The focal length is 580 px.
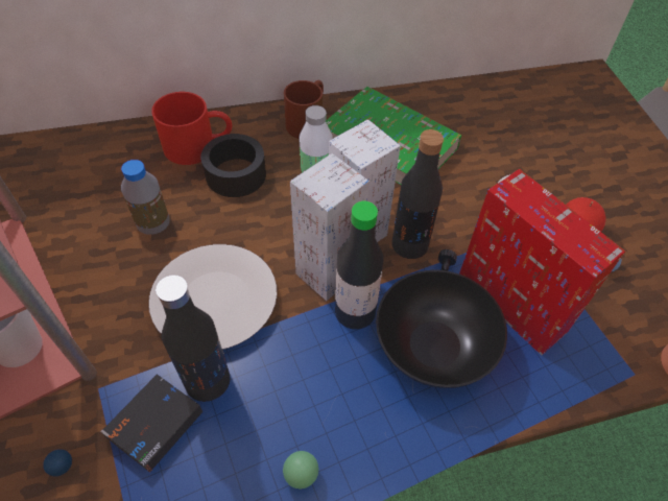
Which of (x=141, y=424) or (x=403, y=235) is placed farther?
(x=403, y=235)

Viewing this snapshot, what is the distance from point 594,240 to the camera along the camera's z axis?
684mm

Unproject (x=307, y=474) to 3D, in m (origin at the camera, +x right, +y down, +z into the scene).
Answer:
(-0.031, 0.262, 0.685)

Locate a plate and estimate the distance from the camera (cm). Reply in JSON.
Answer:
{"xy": [222, 289], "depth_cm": 87.4}

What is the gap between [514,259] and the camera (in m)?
0.76

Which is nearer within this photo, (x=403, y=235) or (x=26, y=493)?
(x=26, y=493)

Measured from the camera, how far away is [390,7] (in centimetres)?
102.7

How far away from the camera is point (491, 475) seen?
1.62 meters

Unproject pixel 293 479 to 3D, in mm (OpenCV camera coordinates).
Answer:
(-46, 268, 685)

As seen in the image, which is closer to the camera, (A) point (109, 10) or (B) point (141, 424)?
(B) point (141, 424)

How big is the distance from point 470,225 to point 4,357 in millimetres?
693

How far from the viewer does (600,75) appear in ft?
3.96

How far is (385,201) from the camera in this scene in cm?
86.1

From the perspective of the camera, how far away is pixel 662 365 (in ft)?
2.66

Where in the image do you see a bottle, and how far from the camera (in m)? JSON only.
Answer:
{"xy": [419, 199], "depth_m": 0.804}

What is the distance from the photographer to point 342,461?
73.1cm

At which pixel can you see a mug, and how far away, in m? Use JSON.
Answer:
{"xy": [186, 137], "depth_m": 0.977}

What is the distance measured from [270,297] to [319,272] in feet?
0.27

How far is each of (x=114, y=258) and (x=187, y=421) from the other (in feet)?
0.99

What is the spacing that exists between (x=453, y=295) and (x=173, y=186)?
1.641ft

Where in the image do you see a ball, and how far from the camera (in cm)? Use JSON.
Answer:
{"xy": [301, 470], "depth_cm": 68.4}
